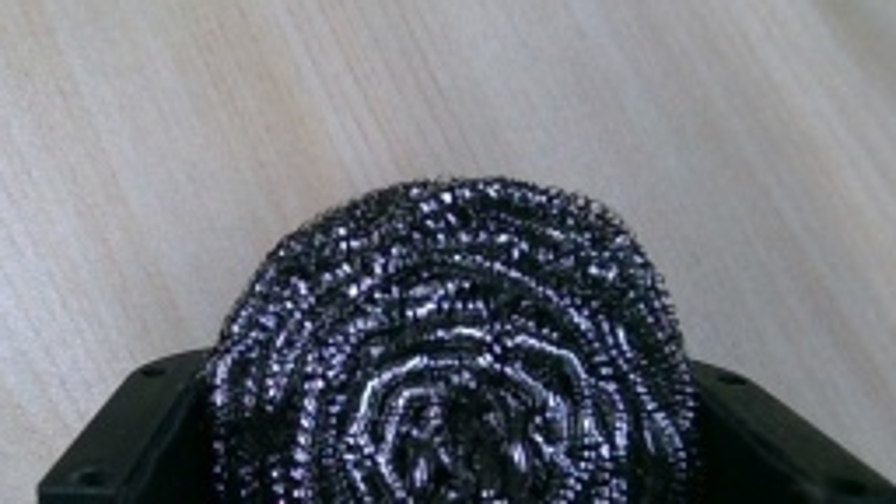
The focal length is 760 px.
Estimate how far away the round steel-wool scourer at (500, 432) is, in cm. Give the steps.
Actual size: about 4.4 cm
Endpoints: (216, 450), (691, 421)
Size in the image = sqrt((691 - 216)^2 + (450 - 421)^2) = 476 px
Depth = focal length * actual size / size in the image = 760 * 4.4 / 476 = 7.0 cm
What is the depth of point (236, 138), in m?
0.121
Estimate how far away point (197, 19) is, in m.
0.123
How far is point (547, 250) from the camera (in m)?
0.069
